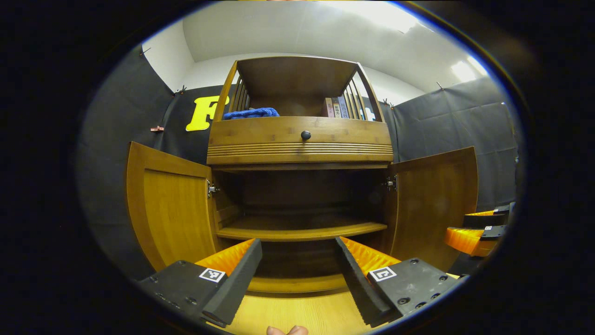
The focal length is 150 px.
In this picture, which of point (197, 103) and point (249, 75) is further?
point (197, 103)

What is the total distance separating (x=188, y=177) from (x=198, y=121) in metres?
0.78

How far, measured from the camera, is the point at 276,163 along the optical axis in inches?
15.28

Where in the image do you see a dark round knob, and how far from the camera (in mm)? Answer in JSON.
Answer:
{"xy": [305, 135], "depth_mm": 375}

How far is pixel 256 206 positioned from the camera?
73.6cm

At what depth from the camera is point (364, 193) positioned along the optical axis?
0.57m

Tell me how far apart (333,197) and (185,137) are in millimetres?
1004

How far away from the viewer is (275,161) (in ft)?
1.25

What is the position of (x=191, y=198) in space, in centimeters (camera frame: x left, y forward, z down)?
(23.2, 26.4, 7.0)

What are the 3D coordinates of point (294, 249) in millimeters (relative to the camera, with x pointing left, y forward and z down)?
(10, 702, 483)

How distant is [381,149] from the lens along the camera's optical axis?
39.0cm

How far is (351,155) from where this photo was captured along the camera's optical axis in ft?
1.27

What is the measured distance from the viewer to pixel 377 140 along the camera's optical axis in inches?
15.52

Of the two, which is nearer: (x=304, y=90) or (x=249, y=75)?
(x=249, y=75)

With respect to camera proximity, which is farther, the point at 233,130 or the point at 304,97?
the point at 304,97

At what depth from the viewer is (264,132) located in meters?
0.39

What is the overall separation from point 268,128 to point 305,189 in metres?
0.45

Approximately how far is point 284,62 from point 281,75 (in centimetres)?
10.5

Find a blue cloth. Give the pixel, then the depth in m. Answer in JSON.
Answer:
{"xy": [251, 113], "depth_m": 0.442}
